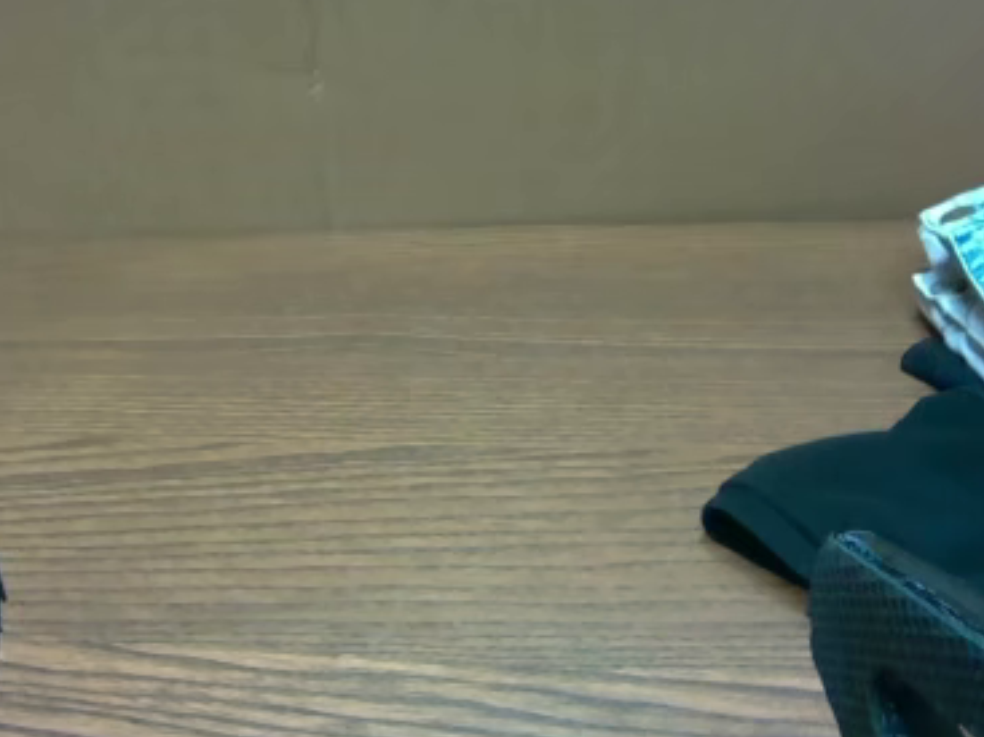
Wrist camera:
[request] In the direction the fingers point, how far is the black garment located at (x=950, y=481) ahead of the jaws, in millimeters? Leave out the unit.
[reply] 204
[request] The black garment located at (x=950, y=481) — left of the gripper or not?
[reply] no
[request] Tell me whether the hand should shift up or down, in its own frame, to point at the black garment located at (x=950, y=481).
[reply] down
